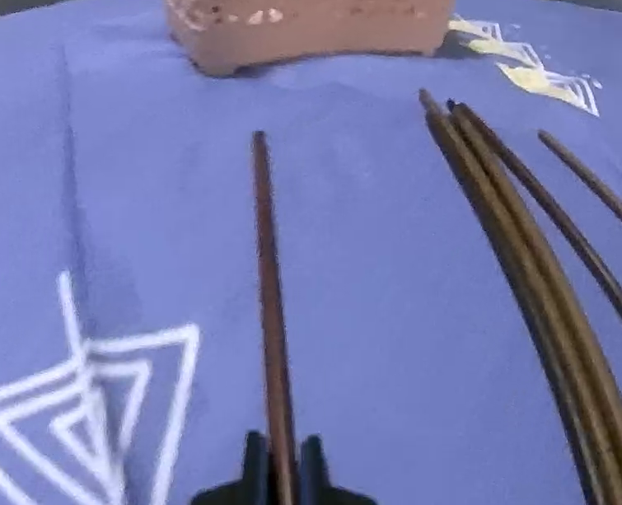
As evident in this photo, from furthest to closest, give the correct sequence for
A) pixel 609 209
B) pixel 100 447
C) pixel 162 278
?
1. pixel 609 209
2. pixel 162 278
3. pixel 100 447

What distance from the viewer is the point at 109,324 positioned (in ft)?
0.46

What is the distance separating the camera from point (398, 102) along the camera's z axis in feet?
0.80

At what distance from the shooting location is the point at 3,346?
132mm

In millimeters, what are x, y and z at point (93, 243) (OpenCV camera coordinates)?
(-73, -5, 162)

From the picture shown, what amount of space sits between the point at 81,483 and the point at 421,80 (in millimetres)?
244

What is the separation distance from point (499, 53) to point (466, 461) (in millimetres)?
283

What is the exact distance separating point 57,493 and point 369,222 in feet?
0.44

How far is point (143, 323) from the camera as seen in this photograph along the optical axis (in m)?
0.14

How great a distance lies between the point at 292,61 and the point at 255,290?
15.1 cm

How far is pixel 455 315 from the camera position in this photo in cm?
15.8

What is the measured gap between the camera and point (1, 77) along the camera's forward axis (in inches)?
9.53

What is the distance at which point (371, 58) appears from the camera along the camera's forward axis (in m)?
0.27

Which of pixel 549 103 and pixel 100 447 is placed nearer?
pixel 100 447

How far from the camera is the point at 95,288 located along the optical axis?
14.9 cm

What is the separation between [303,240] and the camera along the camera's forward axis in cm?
17.2

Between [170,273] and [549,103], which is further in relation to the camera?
[549,103]

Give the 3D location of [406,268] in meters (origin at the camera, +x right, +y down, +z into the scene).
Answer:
(0.032, 0.005, 0.169)

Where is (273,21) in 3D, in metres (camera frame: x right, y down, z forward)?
(-0.017, -0.116, 0.235)

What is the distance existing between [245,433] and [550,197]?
162mm

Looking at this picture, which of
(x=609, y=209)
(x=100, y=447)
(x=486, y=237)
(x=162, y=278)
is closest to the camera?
(x=100, y=447)

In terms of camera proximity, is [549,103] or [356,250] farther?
[549,103]

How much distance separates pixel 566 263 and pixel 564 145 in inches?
3.60
